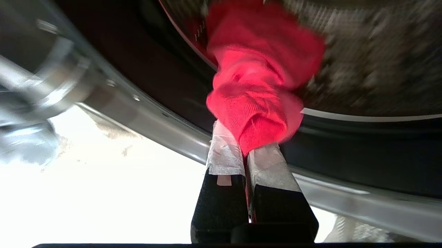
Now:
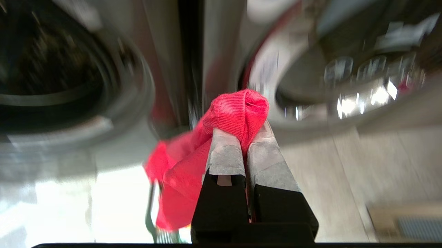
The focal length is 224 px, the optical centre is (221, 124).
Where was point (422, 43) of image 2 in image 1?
out of view
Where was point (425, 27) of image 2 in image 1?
out of view
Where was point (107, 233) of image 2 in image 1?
[165, 219]
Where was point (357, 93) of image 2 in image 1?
out of view
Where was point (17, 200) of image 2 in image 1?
[79, 168]
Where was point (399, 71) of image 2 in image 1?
out of view
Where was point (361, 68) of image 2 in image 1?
out of view
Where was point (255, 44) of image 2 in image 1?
out of view
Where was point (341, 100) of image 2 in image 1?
out of view
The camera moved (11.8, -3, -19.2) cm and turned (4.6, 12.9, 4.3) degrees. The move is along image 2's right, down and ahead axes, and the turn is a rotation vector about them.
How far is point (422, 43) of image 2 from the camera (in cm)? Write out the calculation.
Match in image 1: out of view, so can't triangulate
Depth by eye ≈ 45.0 cm
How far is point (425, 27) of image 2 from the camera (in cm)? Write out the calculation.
Match in image 1: out of view, so can't triangulate
Depth by eye ≈ 40.1 cm
